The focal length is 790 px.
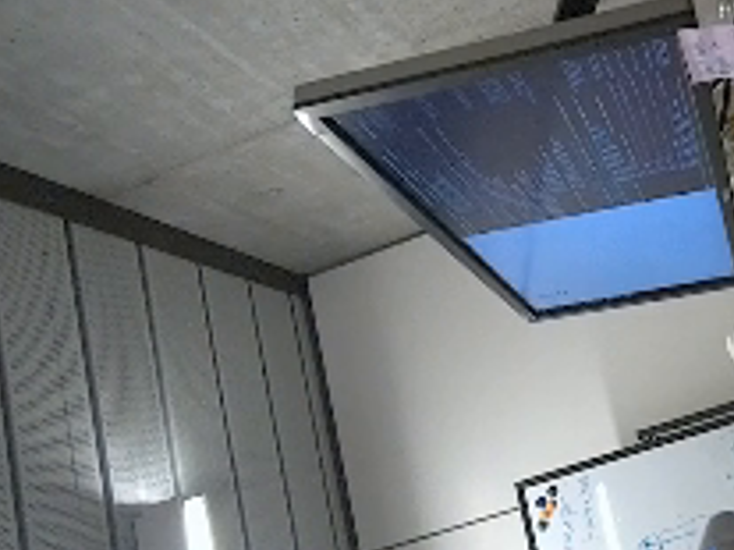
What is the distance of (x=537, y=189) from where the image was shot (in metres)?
0.87

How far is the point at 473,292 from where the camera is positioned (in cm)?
246.4

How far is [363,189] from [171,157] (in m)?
0.47

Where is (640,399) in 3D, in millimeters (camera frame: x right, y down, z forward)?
(759, 316, 2121)

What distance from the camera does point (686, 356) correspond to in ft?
6.81

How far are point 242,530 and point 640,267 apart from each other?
4.731 feet

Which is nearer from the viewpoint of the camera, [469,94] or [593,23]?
[593,23]

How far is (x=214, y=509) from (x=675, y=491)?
3.711 ft

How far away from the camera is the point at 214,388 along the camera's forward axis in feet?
7.44

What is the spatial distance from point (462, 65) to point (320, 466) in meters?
1.90

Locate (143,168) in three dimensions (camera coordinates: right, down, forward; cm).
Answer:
(-45.0, -20.4, 207.3)

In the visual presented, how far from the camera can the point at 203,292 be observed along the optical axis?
2.36m

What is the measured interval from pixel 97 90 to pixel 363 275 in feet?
3.39

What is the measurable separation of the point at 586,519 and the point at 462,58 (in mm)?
1462

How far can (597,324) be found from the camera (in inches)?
87.93

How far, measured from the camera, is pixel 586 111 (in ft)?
2.41

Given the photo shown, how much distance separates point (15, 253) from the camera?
1964mm

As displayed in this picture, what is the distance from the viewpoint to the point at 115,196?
2.18 meters

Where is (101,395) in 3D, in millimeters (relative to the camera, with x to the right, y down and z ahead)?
(-534, 255, 1992)
